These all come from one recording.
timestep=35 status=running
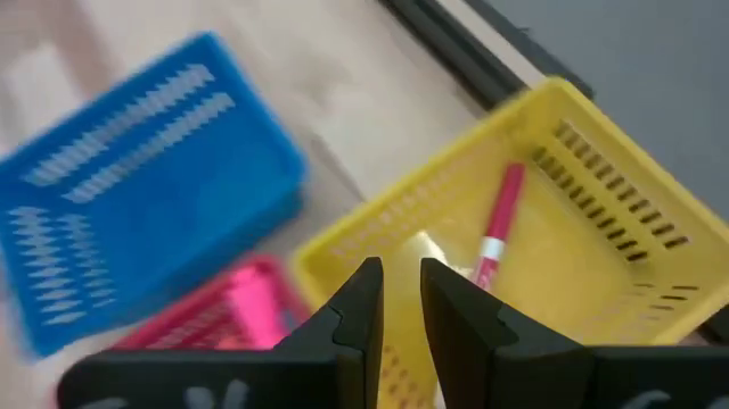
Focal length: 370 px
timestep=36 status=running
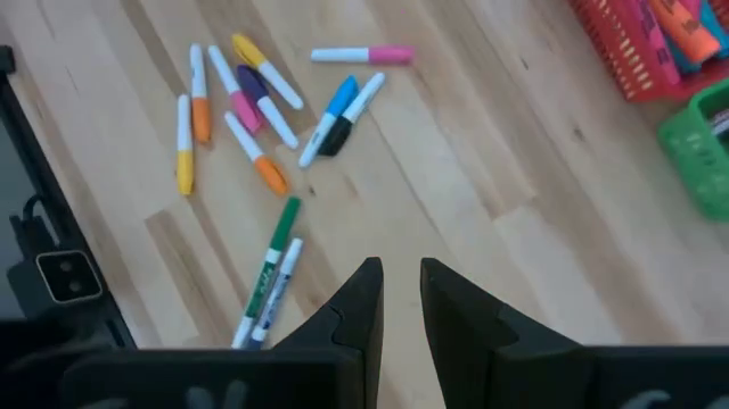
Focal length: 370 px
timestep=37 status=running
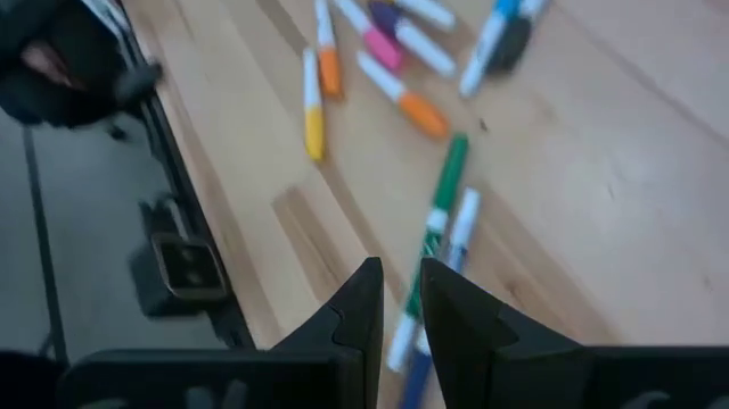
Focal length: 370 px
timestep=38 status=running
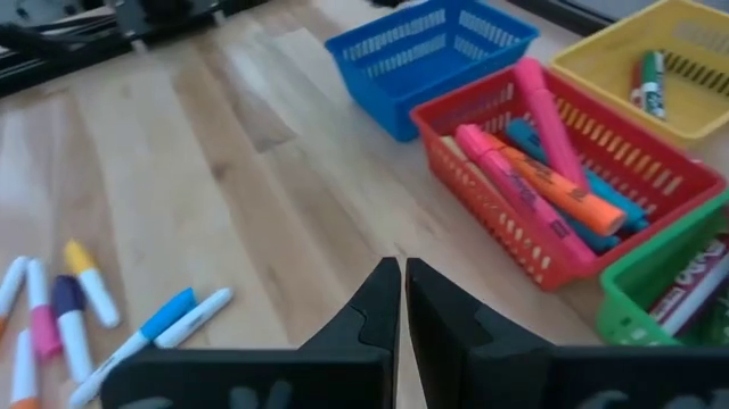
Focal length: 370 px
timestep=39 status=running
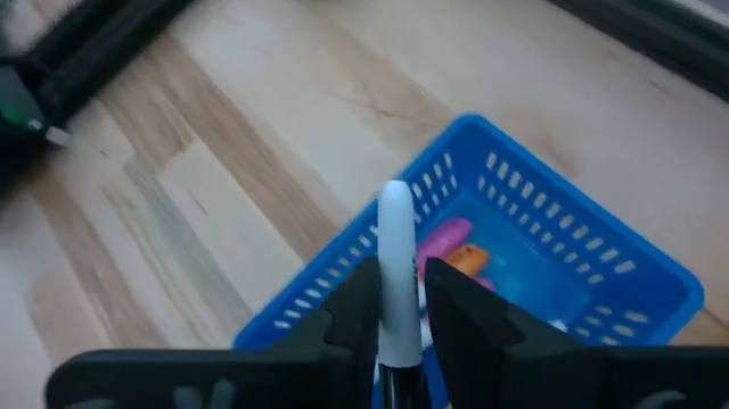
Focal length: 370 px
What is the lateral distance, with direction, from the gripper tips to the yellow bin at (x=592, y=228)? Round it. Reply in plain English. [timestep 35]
Probably 11cm to the right.
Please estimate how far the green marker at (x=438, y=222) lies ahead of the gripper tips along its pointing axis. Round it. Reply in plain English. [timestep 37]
The green marker at (x=438, y=222): 9cm.
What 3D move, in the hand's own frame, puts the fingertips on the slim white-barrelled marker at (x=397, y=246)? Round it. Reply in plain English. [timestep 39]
0cm to the left, 1cm up and 0cm back to reach the slim white-barrelled marker at (x=397, y=246).
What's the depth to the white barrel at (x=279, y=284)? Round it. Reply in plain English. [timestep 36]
About 30cm from the camera.
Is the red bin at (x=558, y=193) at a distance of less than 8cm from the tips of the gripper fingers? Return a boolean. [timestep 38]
False
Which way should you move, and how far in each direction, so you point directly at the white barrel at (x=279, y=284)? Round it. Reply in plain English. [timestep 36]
Translate 8cm to the left and 11cm down.
